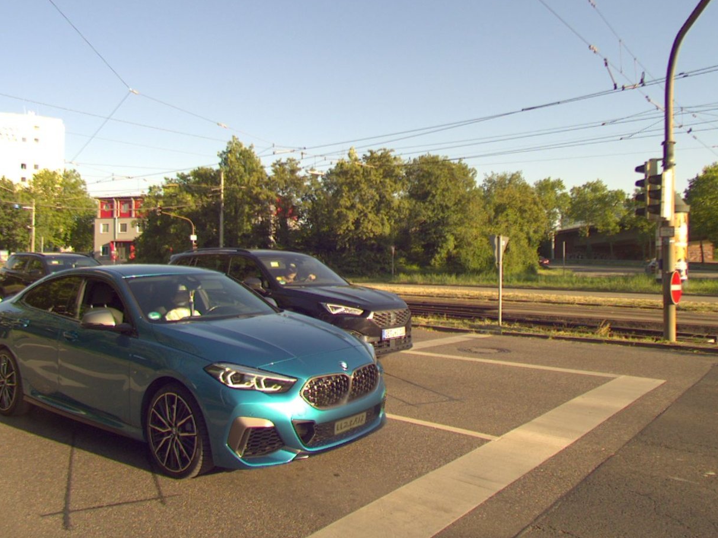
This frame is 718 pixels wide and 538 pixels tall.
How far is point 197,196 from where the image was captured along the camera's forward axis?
69328 millimetres

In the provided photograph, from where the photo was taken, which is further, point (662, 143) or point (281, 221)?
point (281, 221)

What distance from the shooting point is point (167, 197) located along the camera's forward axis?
7061cm

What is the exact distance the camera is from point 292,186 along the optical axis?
63.5m

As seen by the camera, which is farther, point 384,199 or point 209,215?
point 209,215

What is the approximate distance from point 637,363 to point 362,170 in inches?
1725

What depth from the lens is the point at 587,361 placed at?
895 centimetres

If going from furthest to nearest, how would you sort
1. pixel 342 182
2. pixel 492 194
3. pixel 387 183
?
pixel 492 194 → pixel 342 182 → pixel 387 183

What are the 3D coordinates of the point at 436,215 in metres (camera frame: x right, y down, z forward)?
(6.63, -4.48, 51.57)

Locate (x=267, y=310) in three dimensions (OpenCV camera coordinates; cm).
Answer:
(-87, 37, 556)

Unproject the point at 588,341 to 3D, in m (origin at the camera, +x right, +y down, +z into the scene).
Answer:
(4.32, 1.33, 11.42)

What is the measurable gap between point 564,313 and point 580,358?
9060 millimetres

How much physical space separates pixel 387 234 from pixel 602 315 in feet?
111

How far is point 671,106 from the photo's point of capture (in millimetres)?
11097

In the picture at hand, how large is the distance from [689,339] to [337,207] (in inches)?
1657

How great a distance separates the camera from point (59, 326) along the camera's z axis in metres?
4.87

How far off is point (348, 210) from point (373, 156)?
5.44 metres

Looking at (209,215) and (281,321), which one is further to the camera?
(209,215)

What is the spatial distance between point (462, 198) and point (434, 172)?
372 centimetres

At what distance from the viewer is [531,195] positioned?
66846 mm

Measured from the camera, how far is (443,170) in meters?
51.8

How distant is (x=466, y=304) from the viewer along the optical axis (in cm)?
2173

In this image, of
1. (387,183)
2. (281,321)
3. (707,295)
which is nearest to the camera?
(281,321)
